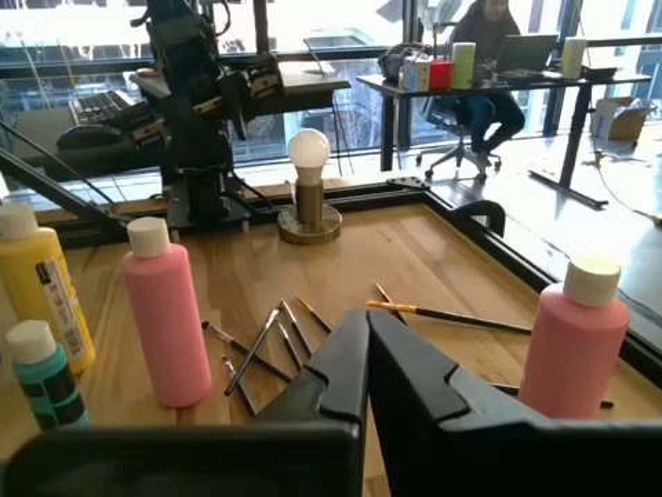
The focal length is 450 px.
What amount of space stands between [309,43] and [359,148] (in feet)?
2.944

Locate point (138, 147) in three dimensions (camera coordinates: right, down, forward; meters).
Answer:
(-0.214, -0.113, 0.495)

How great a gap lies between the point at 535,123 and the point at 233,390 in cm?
420.3

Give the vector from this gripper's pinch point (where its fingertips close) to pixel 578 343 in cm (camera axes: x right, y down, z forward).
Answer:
(13.3, 3.6, 14.8)

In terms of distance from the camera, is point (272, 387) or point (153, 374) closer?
point (153, 374)

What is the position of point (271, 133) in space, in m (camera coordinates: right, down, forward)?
(-0.480, -0.923, 3.579)

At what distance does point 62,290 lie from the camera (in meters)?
0.387

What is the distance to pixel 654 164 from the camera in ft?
11.478

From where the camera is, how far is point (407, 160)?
3621 mm

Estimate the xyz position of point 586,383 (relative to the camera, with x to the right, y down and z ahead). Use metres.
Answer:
(0.154, 0.081, 0.267)

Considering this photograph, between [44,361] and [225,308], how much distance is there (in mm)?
209

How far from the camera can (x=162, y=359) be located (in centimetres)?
35.6

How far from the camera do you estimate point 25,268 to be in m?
0.360

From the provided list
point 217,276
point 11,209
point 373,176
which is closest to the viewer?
point 11,209

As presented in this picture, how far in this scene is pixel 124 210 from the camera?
0.770 meters

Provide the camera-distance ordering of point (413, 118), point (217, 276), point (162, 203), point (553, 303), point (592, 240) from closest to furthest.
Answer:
point (553, 303) → point (217, 276) → point (162, 203) → point (592, 240) → point (413, 118)

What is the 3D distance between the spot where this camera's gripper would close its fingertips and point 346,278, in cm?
45.6

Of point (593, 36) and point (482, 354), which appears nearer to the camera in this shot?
point (482, 354)

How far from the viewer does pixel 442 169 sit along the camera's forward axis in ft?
11.713

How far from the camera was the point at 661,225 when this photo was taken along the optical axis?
2.590 metres

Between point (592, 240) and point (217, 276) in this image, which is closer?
point (217, 276)

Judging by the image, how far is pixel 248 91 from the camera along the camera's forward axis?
1.666 ft

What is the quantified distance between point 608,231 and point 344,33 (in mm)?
2367

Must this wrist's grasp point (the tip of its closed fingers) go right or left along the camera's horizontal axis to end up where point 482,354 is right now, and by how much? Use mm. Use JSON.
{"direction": "right", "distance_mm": 136}

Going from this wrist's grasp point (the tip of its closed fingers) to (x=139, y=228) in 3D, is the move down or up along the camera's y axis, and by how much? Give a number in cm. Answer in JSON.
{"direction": "up", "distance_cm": 3.3}

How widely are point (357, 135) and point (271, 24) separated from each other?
1.069 meters

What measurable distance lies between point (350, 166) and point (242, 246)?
117.07 inches
